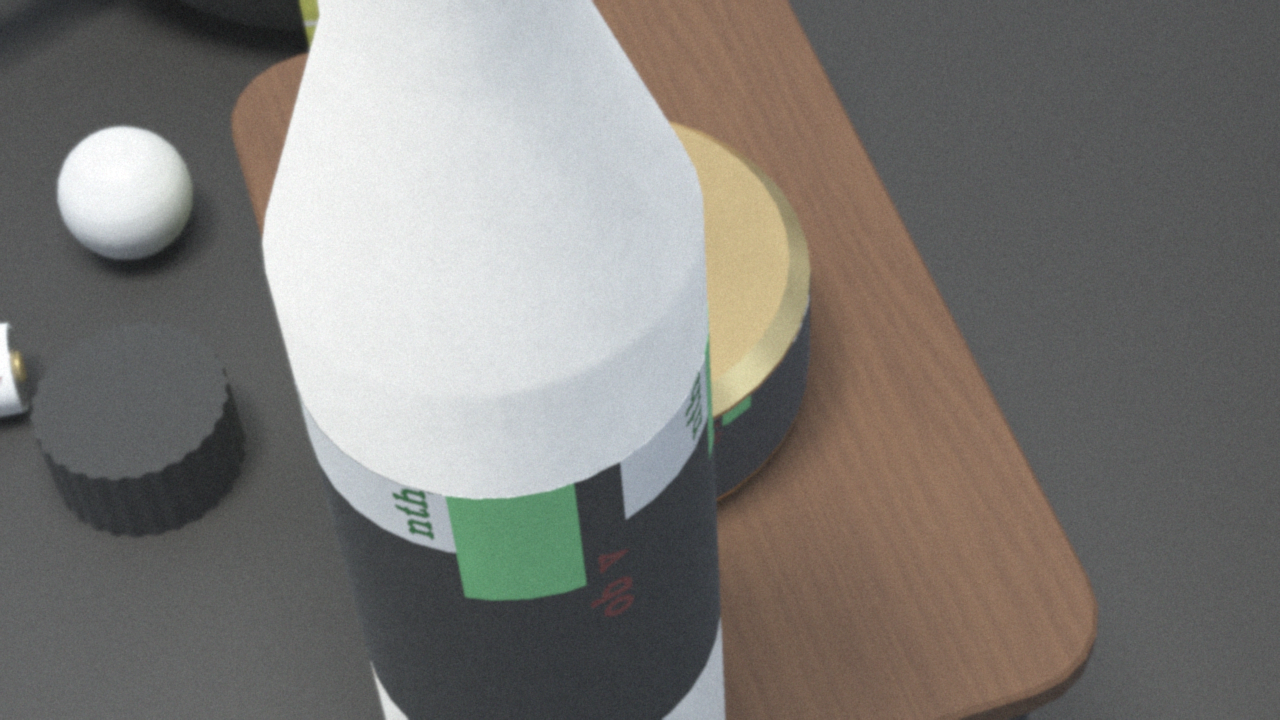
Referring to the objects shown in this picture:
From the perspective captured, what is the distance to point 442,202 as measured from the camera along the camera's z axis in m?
0.288

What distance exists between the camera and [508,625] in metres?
0.347

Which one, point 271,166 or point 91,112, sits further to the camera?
point 91,112

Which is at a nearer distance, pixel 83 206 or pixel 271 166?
pixel 271 166

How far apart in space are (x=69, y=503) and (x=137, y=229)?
3.45 inches

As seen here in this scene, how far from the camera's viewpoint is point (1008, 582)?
44.4 centimetres

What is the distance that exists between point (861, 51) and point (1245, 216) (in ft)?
0.442

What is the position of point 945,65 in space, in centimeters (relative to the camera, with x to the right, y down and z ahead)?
(9.8, -9.5, 76.1)

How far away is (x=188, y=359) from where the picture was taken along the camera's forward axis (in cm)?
66.5

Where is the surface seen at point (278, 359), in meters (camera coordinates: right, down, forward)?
(-0.107, 0.000, 0.700)

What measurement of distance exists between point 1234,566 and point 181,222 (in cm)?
32.3

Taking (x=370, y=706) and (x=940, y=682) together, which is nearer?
(x=940, y=682)

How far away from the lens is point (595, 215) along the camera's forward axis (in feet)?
0.972

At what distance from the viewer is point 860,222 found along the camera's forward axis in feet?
1.643

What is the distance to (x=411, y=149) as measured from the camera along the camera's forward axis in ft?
0.936

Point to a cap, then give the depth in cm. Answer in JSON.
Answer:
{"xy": [139, 429], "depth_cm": 65.1}

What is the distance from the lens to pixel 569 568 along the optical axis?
33.8 centimetres

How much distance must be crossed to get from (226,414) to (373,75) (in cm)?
39.0
